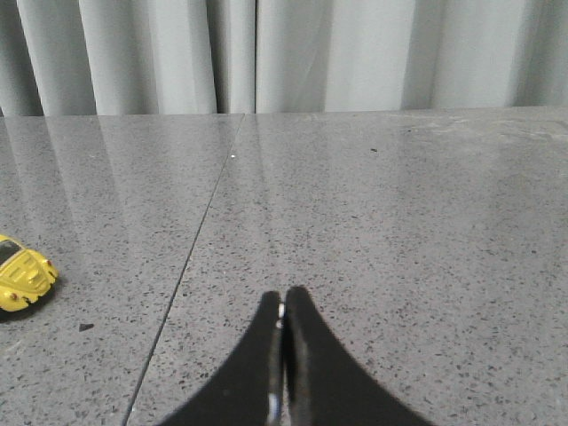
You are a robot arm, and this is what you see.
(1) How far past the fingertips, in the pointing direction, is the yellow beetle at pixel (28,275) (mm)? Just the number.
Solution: 124
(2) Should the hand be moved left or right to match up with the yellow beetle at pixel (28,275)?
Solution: left
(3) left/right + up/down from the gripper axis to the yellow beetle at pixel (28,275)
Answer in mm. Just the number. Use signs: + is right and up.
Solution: -149, -57
